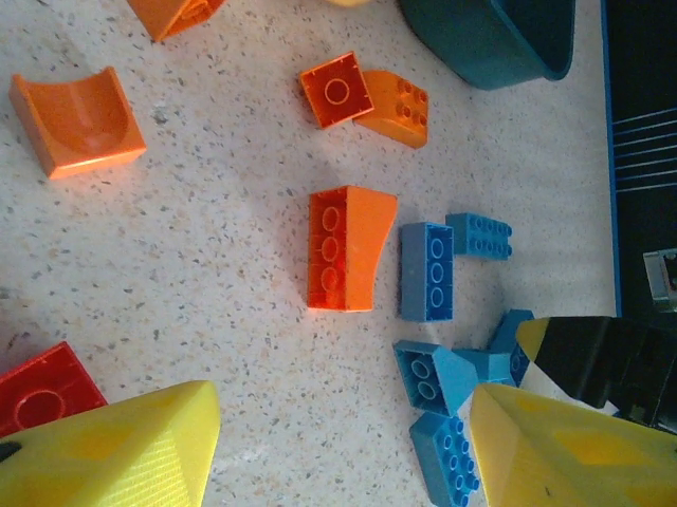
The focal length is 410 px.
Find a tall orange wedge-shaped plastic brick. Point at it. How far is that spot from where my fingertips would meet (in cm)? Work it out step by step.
Where the fingertips would meet: pixel (344, 403), depth ≈ 9.3 cm
Tall orange wedge-shaped plastic brick: pixel (351, 217), depth ≈ 20.8 cm
Forward = object depth - fingertip depth = 20.8 - 9.3 = 11.5 cm
Right of the fingertips ≈ 0.5 cm
Down from the fingertips ≈ -5.2 cm
Straight-line distance = √(forward² + right² + down²) = √(11.5² + 0.5² + (-5.2)²) = 12.6 cm
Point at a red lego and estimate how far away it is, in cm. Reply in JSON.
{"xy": [50, 388], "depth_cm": 13.0}
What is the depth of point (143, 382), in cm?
16.8
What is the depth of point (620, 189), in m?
0.648
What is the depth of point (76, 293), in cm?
15.4
